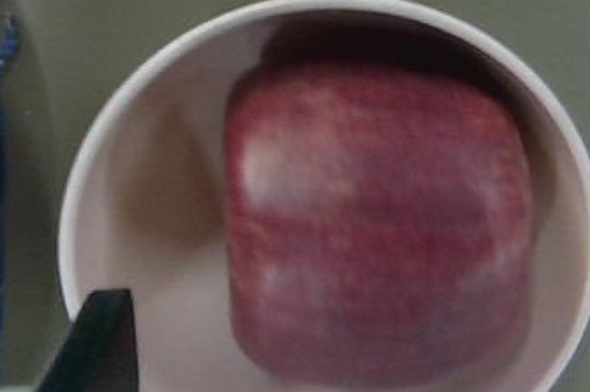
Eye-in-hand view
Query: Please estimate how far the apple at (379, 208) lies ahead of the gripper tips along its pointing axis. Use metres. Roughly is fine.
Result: approx. 0.04 m
